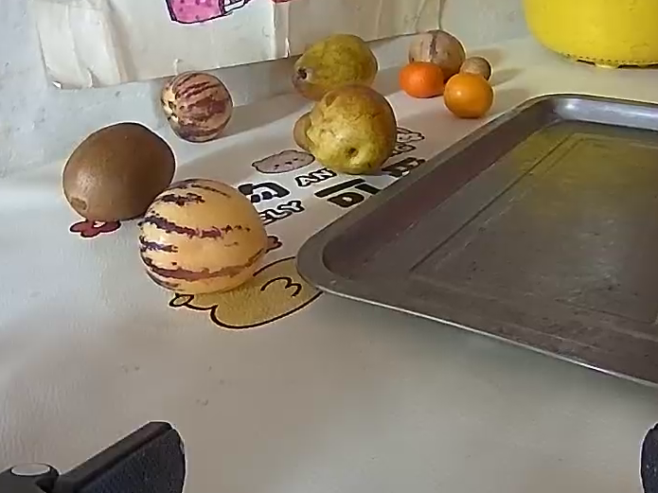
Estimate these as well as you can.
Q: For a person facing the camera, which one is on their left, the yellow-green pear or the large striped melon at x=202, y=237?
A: the yellow-green pear
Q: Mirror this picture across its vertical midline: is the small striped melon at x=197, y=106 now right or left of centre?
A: right
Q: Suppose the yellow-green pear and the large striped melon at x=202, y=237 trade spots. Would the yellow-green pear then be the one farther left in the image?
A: yes
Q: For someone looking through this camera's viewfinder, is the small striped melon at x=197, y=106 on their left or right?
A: left
